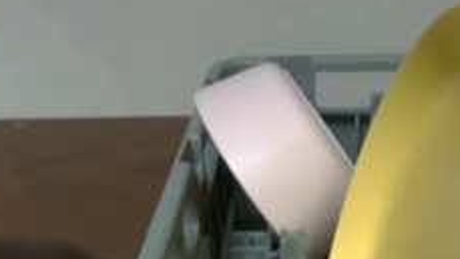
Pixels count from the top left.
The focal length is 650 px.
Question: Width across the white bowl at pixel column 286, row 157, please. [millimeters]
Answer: 51mm

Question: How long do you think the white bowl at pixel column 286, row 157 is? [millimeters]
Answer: 94mm

